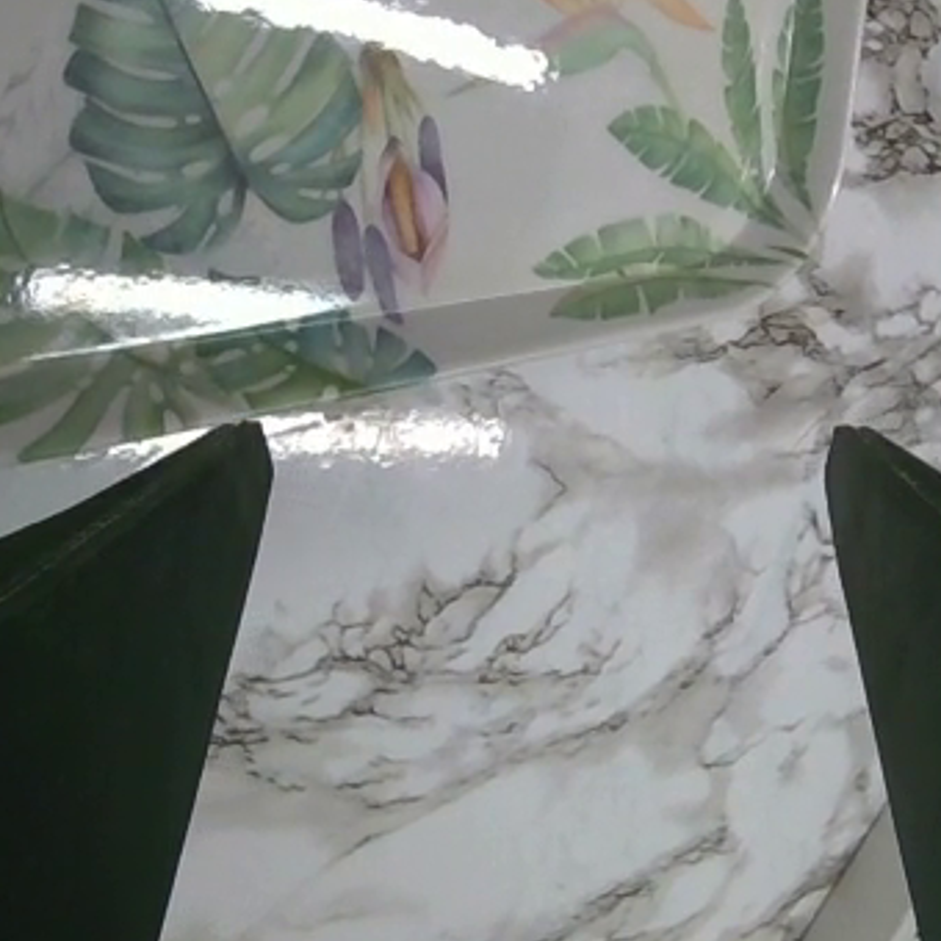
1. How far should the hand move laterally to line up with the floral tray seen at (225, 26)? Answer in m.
Left: 0.063 m.
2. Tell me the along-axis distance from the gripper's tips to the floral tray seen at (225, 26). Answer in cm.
9.1 cm.
